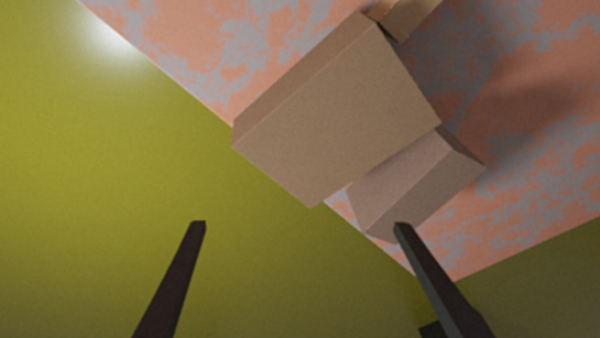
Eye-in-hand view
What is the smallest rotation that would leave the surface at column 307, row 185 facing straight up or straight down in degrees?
0 degrees
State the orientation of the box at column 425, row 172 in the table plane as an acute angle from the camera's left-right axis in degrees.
58 degrees
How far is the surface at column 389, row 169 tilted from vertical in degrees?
0 degrees
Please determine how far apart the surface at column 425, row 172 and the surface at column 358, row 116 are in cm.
10 cm
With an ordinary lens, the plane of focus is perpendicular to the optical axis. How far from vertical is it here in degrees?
50 degrees
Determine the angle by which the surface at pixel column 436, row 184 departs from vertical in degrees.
90 degrees
